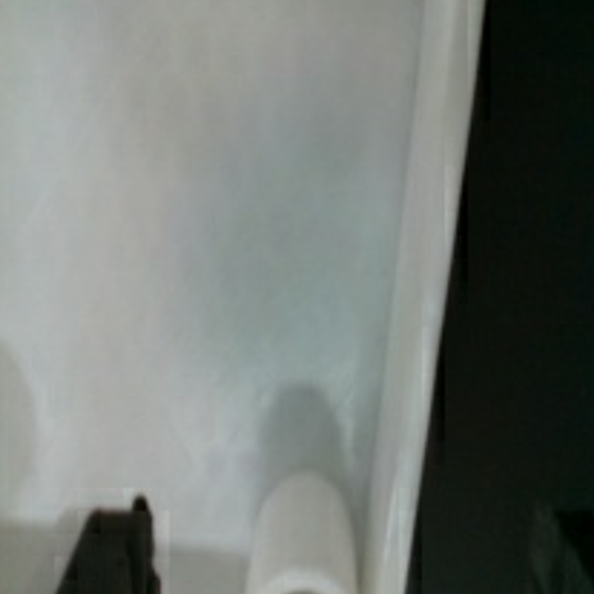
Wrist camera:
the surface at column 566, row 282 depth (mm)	143
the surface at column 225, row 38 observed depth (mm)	130
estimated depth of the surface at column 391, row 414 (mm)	152
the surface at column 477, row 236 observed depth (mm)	141
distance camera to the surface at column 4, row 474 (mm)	153
